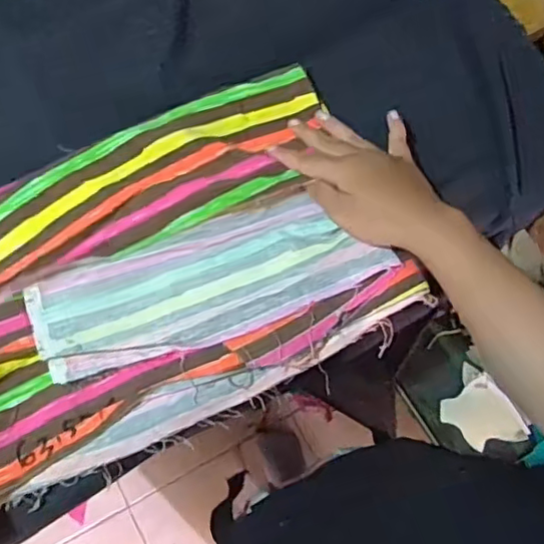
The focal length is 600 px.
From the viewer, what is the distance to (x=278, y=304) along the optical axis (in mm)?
478

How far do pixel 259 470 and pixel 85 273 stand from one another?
913 millimetres

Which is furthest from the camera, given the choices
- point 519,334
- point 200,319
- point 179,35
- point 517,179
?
point 179,35

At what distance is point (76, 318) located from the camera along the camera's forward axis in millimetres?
474

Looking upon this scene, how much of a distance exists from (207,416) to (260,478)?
89.6cm

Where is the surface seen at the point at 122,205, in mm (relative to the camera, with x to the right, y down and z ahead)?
(-122, -53, 498)

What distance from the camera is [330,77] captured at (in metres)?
0.590

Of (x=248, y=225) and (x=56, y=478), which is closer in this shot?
(x=56, y=478)

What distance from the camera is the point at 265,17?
61.5 cm

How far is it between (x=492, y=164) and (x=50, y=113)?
40.5 cm

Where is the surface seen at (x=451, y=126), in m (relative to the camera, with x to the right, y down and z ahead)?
(0.157, -0.127, 0.540)

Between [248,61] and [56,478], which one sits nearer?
[56,478]

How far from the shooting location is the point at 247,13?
2.003 feet

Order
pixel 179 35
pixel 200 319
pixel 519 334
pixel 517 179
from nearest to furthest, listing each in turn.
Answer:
pixel 519 334
pixel 200 319
pixel 517 179
pixel 179 35

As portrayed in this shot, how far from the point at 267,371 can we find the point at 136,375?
0.102 m

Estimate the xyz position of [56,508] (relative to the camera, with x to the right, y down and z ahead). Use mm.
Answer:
(-162, 178, 443)

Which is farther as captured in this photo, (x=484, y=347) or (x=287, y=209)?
(x=287, y=209)

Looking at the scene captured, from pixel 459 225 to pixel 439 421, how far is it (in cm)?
36.5

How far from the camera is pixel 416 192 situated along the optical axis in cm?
47.1

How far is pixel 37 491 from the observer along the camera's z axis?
43.7 cm

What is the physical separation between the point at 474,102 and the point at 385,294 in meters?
0.192

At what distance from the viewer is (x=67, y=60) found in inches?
22.46

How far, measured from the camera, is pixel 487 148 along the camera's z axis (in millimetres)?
536
